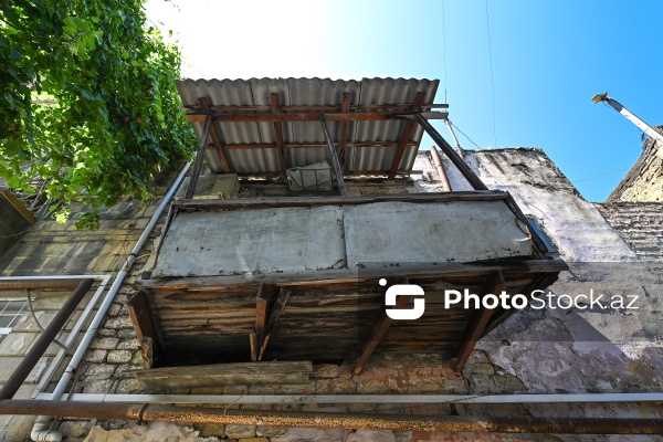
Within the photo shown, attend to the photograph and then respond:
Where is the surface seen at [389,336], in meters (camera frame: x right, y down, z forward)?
(0.73, 1.44, 3.98)

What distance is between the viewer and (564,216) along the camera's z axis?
21.8 feet

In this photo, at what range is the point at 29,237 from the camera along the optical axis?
580 centimetres

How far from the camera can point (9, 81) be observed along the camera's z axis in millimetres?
3463

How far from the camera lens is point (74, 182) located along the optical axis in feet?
16.6

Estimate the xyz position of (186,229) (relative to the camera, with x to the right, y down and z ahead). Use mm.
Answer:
(-1541, 88, 3377)

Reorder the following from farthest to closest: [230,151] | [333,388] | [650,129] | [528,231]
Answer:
[650,129]
[230,151]
[333,388]
[528,231]

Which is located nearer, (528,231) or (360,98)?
(528,231)

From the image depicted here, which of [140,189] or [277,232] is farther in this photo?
[140,189]

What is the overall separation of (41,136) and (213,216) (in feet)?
9.42

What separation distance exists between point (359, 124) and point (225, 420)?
455 cm

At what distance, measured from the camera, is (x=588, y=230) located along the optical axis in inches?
249

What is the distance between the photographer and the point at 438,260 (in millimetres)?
3133

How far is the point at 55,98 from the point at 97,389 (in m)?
4.54

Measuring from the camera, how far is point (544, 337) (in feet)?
15.5

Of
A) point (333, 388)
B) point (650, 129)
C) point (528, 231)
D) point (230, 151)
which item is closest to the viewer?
point (528, 231)

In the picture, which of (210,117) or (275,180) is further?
(275,180)

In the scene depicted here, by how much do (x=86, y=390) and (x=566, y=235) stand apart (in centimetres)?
817

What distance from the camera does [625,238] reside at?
6.21m

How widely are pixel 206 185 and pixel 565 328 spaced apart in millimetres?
6321

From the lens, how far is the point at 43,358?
418 centimetres

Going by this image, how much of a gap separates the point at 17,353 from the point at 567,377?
740 centimetres

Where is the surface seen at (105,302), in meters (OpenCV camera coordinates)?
(-3.34, 1.20, 4.71)
